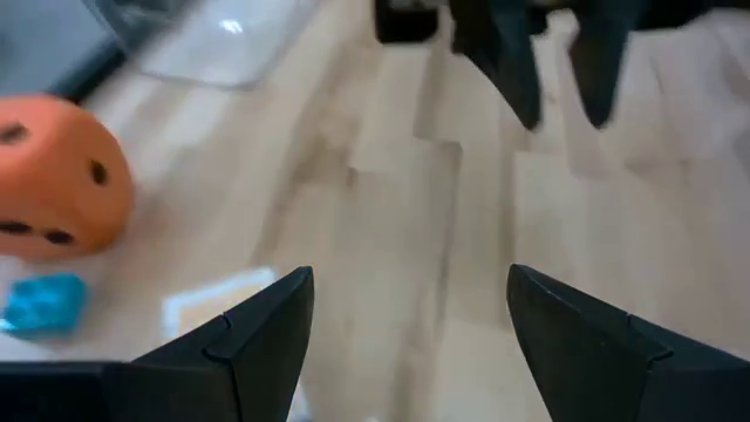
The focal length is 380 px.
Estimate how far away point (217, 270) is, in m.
0.26
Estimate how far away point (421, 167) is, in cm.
30.7
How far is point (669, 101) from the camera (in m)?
0.35
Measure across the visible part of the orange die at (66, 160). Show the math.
Real size ≈ 10.2 cm
Endpoints: (66, 102), (66, 256)
Apparent size = 256 - 102 = 154 px
